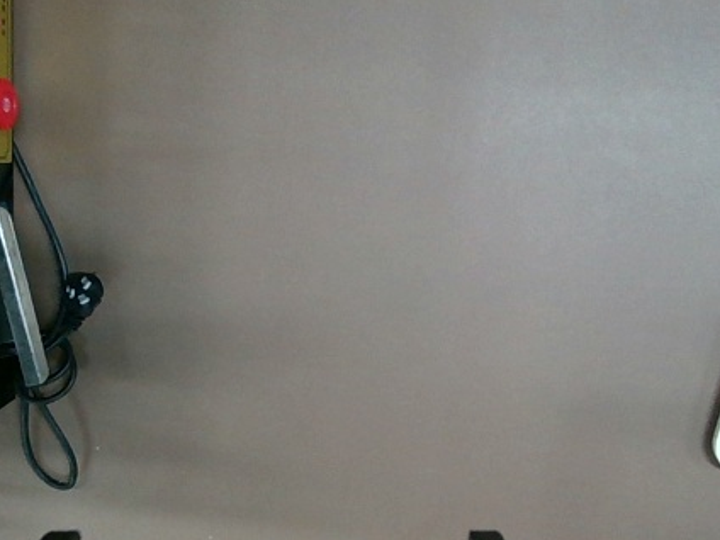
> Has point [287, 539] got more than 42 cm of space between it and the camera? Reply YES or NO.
YES
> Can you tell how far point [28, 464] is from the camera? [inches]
Roughly 25.6 in from the viewpoint.
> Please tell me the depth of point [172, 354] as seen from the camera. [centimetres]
62.9 cm, roughly.
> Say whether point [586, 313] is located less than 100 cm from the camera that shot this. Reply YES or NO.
YES
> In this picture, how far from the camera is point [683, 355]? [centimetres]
I'd say 62.5 cm.
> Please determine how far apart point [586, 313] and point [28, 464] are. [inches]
I'd say 22.5 in.
